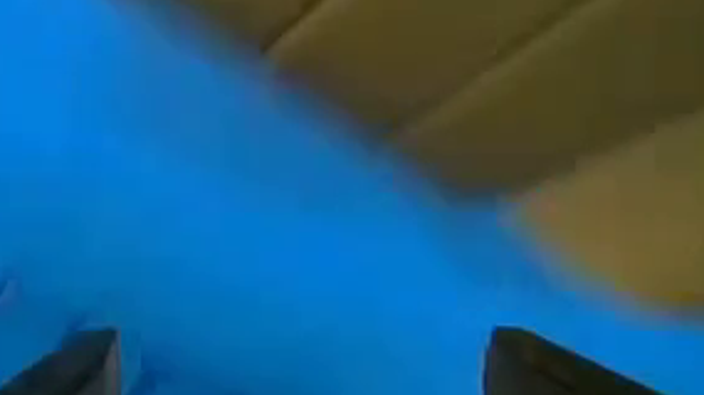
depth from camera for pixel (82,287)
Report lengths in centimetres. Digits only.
28.1
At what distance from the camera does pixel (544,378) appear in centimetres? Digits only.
9.1
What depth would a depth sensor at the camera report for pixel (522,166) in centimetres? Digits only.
16.6
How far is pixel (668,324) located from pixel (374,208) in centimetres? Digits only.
7.8
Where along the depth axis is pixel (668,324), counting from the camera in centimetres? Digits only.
21.1
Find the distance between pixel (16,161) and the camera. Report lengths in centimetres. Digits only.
24.9
